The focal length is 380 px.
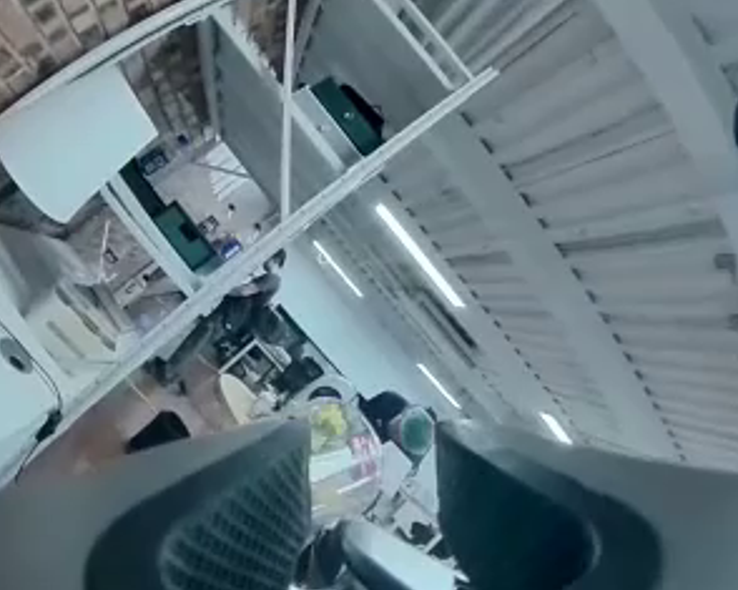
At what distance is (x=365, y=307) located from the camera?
14.495 feet

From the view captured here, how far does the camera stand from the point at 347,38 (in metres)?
1.186

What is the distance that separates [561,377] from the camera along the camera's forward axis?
452.0cm

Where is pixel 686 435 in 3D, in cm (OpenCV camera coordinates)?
(341.4, 167.8, 340.8)

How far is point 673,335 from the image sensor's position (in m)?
2.649

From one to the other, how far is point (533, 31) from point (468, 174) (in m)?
1.212

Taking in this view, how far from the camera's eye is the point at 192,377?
13.273 feet

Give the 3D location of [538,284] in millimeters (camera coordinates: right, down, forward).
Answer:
(1424, -55, 3046)

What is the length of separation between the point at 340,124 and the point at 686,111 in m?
1.424

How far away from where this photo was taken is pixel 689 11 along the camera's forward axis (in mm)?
1072

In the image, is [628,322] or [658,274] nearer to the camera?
[658,274]

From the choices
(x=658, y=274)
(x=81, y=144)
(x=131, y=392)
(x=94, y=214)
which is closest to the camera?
(x=81, y=144)

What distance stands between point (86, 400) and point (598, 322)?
369.3cm

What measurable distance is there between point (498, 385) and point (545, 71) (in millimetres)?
3864

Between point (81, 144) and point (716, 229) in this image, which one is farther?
point (716, 229)

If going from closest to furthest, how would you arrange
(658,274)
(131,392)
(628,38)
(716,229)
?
1. (628,38)
2. (716,229)
3. (658,274)
4. (131,392)

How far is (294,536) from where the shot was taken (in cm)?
11.1

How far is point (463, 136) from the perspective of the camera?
2.772 m

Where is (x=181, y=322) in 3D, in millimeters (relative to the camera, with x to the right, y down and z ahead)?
(-393, 67, 766)

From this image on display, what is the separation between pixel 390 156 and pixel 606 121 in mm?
1775

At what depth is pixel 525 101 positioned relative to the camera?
2.191 metres

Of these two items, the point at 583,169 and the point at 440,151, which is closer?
the point at 583,169

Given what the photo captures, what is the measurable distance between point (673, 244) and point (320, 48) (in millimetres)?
2463
